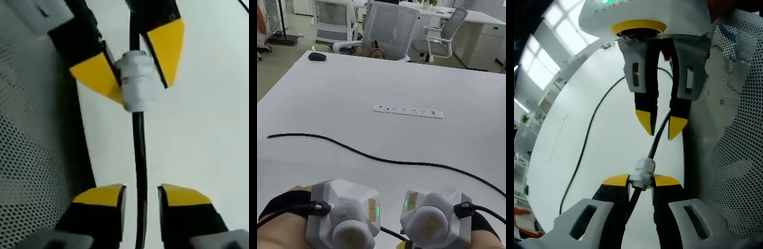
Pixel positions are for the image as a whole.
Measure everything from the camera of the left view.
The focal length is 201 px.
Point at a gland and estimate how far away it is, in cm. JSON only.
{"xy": [135, 82], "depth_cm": 10.6}
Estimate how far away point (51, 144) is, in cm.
19.9
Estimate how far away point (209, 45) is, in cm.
30.8
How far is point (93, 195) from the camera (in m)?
0.09
